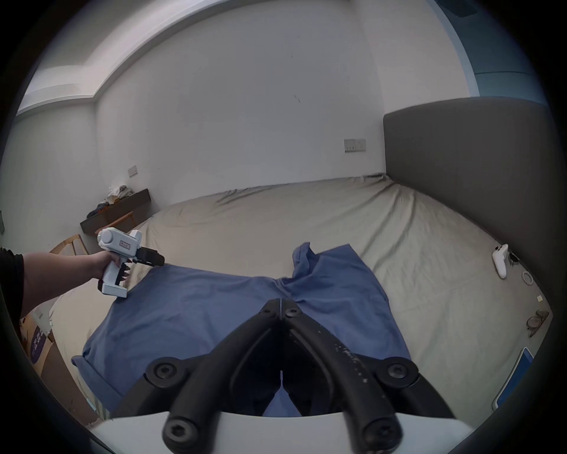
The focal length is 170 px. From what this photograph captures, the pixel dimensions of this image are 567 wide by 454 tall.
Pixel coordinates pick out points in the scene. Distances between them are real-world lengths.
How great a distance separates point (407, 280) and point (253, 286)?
35.1cm

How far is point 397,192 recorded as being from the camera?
792 mm

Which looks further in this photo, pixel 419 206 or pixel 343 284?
pixel 419 206

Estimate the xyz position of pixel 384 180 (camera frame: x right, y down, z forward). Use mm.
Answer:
(729, -341, 1041)

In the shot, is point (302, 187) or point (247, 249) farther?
point (302, 187)

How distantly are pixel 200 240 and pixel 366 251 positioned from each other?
1.974ft

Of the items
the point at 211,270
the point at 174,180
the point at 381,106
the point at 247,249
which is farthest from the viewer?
the point at 174,180

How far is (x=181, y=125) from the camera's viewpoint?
3.674ft

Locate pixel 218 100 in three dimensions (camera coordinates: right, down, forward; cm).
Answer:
(-52.0, -102.4, 103.1)

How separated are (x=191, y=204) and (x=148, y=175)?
0.743 m

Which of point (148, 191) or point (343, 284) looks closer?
point (343, 284)

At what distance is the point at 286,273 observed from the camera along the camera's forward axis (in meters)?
0.396

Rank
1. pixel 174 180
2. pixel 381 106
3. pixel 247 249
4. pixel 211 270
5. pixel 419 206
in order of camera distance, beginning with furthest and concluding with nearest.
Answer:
1. pixel 174 180
2. pixel 381 106
3. pixel 419 206
4. pixel 247 249
5. pixel 211 270

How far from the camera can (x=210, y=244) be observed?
584mm

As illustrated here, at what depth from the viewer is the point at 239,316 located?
0.957 feet

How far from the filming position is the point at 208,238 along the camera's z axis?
639 millimetres

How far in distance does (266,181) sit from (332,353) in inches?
52.77

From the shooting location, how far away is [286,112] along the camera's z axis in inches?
42.10

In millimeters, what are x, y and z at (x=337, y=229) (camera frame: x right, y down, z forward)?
(180, 7, 542)

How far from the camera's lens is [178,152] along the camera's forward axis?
1.229m

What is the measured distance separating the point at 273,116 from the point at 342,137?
1.788 feet

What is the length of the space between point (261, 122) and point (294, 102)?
0.298 metres

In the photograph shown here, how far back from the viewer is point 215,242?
59.1 cm
